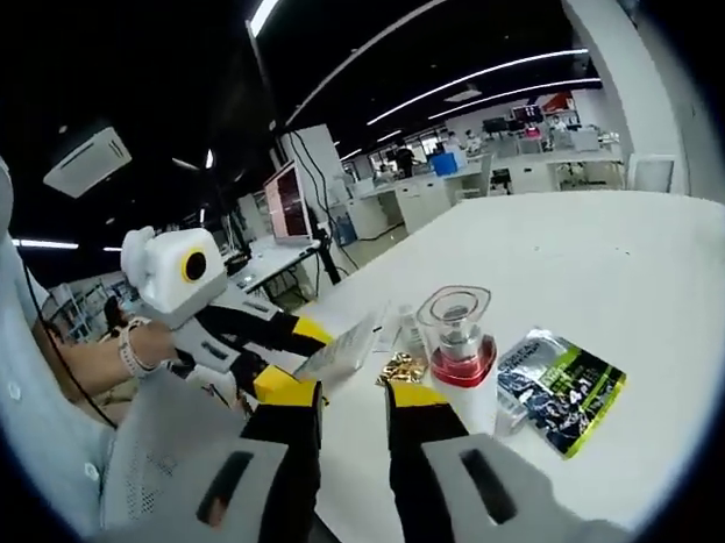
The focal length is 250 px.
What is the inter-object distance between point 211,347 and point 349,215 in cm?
386.0

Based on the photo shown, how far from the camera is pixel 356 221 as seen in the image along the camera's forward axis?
3.837 m

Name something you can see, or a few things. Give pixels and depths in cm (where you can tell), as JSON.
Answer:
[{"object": "gold packet", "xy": [400, 368], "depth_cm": 31.3}, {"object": "tube", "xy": [347, 342]}, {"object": "green sachet", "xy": [566, 388]}]

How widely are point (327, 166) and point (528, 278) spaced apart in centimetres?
458.3

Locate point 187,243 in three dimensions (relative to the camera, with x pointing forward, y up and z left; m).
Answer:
(0.148, 0.021, 0.130)

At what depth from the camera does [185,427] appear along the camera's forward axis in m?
0.183

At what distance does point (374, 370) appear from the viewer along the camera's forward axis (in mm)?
332

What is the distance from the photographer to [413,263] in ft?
2.067

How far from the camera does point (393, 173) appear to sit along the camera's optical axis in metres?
4.352

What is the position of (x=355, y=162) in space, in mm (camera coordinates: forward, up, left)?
(5248, 2518, 150)

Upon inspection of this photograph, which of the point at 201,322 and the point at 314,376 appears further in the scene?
the point at 201,322

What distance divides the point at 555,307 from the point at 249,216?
5612 mm

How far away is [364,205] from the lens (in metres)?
3.714

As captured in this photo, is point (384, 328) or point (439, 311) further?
point (384, 328)

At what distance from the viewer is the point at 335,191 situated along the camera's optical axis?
4.125 meters

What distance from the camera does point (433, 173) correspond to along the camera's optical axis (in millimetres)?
3063

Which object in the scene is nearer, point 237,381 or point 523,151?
point 237,381

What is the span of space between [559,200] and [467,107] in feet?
17.784
